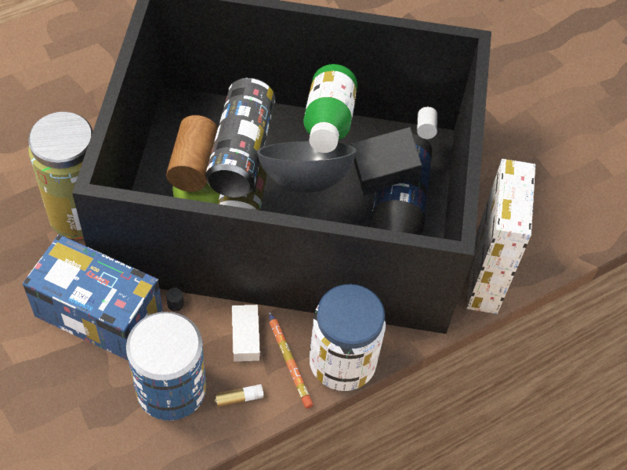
<question>What is the Euclidean distance between the bowl near (306, 170) and the surface at (167, 330) (centimetres)?</question>
<answer>Approximately 21.2cm</answer>
<question>Would you say the jar near (346, 337) or the surface at (541, 309) is farther from the camera?</question>
<answer>The surface at (541, 309)</answer>
<question>Tell me the distance from the viewpoint to the pen near (290, 362). Give it in centimetres.</question>
<answer>Approximately 111.9cm</answer>
<question>Can you tell how far the bowl near (306, 170) is from the camera (centimetres)?</question>
<answer>Approximately 105.2cm</answer>
<question>Need depth of the block near (245, 333) from the camera. Give it in centimetres.</question>
<answer>Approximately 112.3cm</answer>
